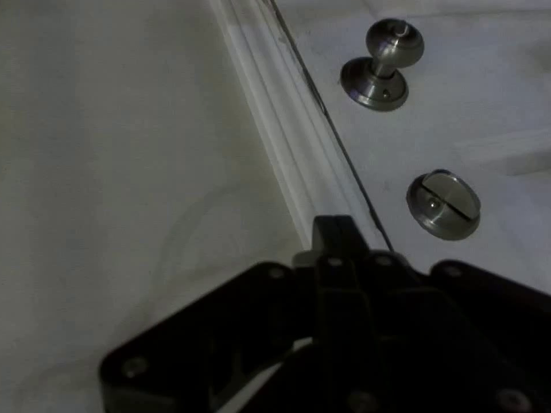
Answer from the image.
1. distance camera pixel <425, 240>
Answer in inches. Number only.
13.5
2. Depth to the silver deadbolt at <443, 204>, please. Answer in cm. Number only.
35.2
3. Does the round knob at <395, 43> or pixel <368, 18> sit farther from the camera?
pixel <368, 18>
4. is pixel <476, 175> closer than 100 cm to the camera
Yes
